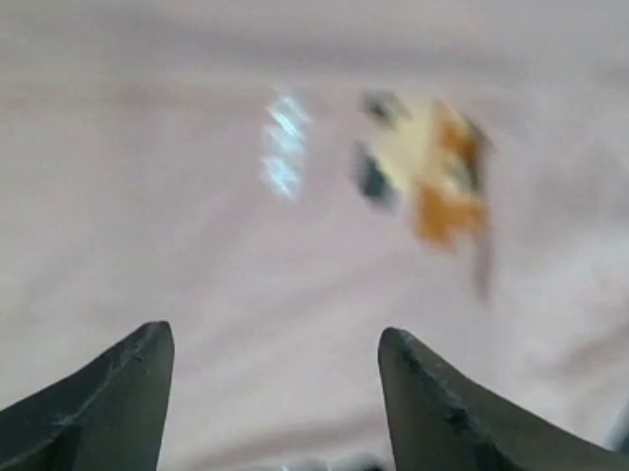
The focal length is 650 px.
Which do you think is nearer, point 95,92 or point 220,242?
point 95,92

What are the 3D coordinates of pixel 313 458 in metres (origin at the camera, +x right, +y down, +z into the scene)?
(-0.001, 0.125, 0.359)

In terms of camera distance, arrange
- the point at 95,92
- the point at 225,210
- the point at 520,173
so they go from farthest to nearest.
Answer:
the point at 520,173 > the point at 225,210 > the point at 95,92

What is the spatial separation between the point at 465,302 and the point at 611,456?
28.8 cm

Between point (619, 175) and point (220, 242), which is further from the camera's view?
point (619, 175)

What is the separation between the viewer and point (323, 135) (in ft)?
0.98

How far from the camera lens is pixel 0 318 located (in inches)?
10.56

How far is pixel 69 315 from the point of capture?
280mm

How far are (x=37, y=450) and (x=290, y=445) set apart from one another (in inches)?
11.43

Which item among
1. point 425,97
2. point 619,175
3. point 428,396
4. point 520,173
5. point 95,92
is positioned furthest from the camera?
point 619,175

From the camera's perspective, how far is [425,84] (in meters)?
0.31

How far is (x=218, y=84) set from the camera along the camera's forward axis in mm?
273

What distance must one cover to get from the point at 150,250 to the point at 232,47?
0.09 meters

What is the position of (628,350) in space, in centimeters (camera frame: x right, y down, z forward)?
(20.7, 7.6, 43.5)

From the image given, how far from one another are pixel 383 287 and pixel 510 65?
0.13m

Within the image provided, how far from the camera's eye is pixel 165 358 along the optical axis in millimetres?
139

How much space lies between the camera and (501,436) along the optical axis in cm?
8.5

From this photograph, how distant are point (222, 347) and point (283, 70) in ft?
0.44

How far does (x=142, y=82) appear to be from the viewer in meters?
0.26

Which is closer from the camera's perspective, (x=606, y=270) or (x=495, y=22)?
(x=495, y=22)

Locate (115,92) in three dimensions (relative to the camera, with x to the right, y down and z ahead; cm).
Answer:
(-8.0, -5.7, 25.8)

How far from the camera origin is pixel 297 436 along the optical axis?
1.145ft

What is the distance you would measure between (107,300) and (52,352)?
0.03 metres
